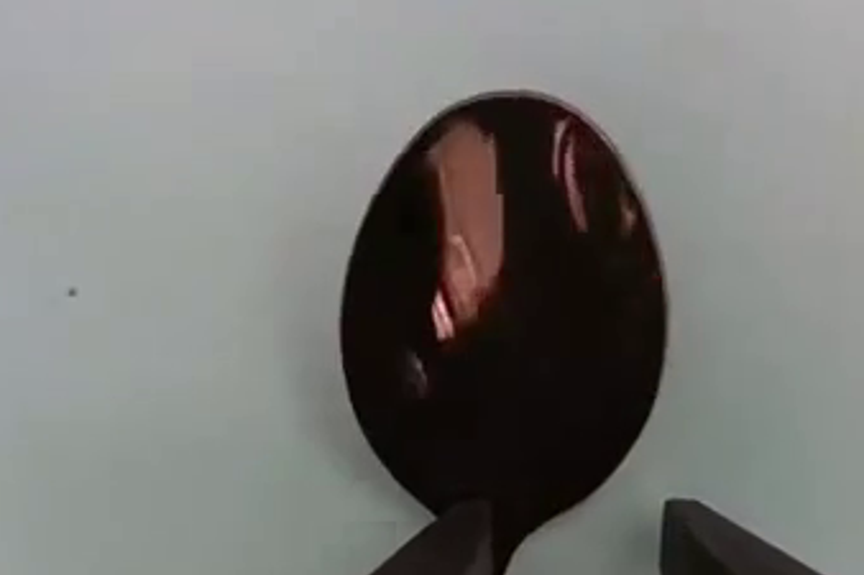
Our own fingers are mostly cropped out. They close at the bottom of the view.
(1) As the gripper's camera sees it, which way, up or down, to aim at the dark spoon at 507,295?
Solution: up
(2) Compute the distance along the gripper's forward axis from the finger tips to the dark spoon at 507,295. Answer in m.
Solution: 0.010
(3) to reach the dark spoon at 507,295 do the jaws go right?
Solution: No
